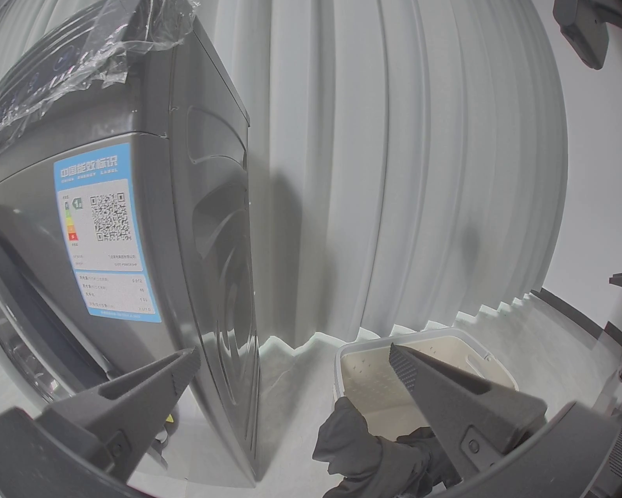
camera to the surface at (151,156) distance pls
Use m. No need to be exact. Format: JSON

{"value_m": 0.08}

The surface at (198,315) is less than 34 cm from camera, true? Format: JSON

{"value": true}

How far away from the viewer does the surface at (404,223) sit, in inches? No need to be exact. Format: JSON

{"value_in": 28}

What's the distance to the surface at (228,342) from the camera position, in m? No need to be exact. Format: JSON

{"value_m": 0.24}

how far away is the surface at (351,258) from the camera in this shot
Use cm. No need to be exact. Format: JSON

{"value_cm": 74}

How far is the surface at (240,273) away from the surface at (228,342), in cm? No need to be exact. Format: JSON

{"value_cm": 14}

